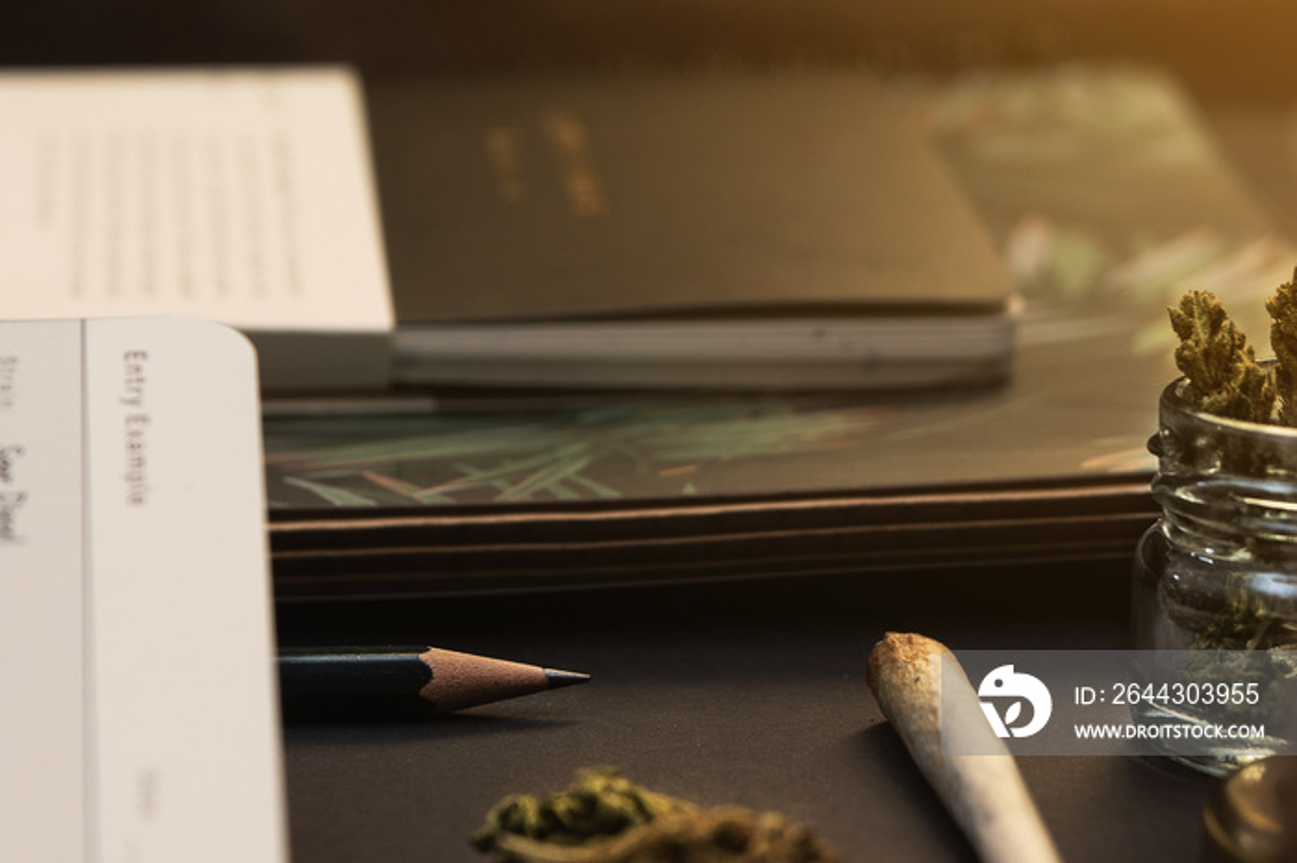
I'd like the distance from the camera to the spot at (288,271).
A: 3 centimetres
B: 36 centimetres
C: 8 centimetres
D: 17 centimetres
-> B
So how far away from us is the dark green book cover at (682,234) in this picture?
A: 110 centimetres
B: 38 centimetres
C: 65 centimetres
-> B
For this image, determine the depth of the pencil at (404,680).
A: 7 centimetres
B: 29 centimetres
C: 14 centimetres
-> B
